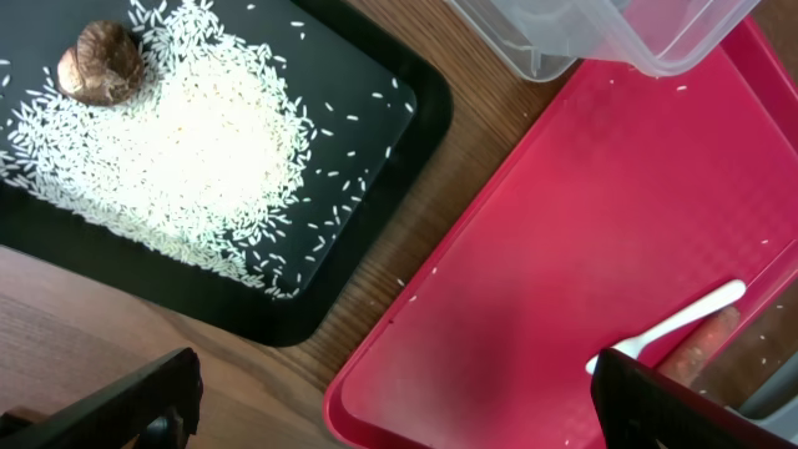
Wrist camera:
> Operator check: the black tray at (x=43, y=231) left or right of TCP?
left
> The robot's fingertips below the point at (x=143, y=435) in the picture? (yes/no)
no
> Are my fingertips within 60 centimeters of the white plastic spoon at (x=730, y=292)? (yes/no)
yes
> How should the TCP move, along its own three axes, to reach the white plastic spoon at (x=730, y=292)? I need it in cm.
29.4 to the right, 13.8 down, 22.4 forward
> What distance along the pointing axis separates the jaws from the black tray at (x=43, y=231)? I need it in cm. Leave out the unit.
12.4
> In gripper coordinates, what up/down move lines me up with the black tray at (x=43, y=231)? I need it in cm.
2.7 down
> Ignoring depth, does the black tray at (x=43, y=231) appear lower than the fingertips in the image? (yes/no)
no
